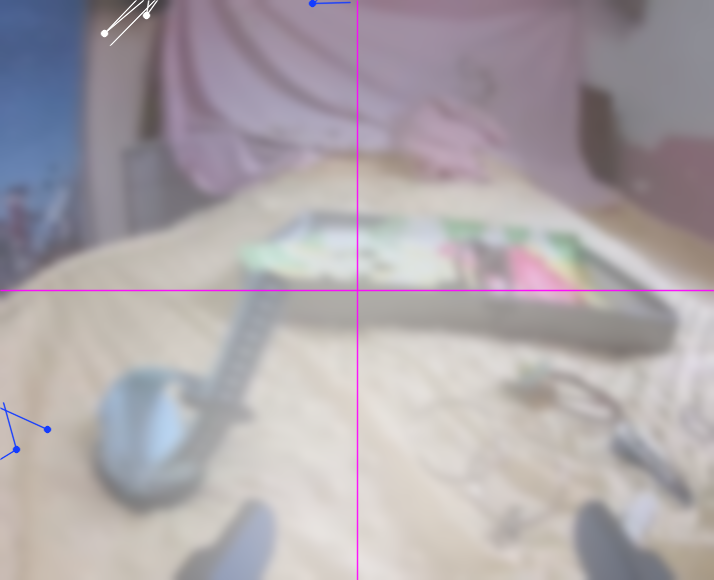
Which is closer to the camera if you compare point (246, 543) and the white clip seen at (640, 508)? Point (246, 543)
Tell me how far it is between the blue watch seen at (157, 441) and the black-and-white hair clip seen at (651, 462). 23.8 centimetres
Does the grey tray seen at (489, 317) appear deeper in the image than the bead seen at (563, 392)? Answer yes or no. Yes
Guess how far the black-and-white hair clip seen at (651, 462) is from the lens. 16.9 centimetres
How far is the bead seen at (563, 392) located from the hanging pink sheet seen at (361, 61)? 165.3 centimetres
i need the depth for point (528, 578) 11.9 centimetres
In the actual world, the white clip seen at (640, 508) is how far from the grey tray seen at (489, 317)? 16.9 centimetres
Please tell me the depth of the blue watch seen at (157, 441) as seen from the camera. 16.7 centimetres
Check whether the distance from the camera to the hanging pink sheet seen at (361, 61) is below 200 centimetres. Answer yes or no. Yes
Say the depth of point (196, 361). 24.6 centimetres
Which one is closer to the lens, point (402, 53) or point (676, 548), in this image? Point (676, 548)
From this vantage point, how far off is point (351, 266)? 42.9 centimetres
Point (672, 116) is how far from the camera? 128.4 centimetres
